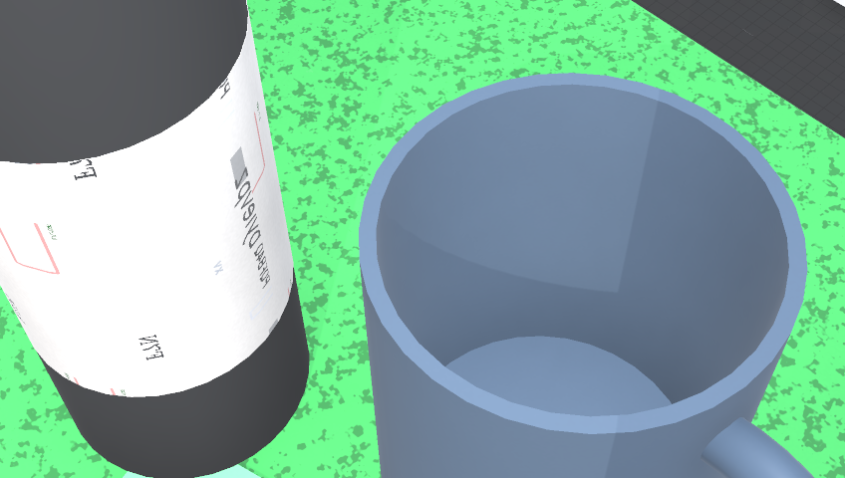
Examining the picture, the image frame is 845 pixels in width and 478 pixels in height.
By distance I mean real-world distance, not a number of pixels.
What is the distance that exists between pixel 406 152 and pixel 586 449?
0.063 meters

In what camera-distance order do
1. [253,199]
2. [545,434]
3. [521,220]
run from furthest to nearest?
1. [521,220]
2. [253,199]
3. [545,434]

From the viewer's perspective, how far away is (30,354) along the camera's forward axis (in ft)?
0.991

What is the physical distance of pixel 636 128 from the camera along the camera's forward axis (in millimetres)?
229

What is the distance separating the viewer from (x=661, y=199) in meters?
0.241

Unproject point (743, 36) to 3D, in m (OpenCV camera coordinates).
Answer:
(0.422, -0.266, 1.567)

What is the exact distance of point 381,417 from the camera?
22.9 centimetres

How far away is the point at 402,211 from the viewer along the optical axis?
22.4cm

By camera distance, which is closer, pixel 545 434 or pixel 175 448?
pixel 545 434

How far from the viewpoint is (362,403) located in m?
0.292

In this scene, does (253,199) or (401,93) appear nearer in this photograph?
(253,199)

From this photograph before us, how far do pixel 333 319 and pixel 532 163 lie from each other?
0.087 meters

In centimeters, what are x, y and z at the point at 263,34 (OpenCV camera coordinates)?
(-4.9, -6.3, 36.9)

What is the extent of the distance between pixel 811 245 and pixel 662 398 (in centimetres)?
6.8

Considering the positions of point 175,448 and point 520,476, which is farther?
point 175,448

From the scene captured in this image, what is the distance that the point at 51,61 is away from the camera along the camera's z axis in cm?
17.0

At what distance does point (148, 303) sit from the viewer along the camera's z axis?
22.1 cm

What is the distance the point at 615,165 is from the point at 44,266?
111 mm

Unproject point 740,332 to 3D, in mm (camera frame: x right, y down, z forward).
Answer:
(62, 18, 233)

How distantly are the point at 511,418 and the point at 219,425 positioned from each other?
0.101 metres

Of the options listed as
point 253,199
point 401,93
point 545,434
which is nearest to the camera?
point 545,434

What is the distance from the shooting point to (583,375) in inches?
11.39
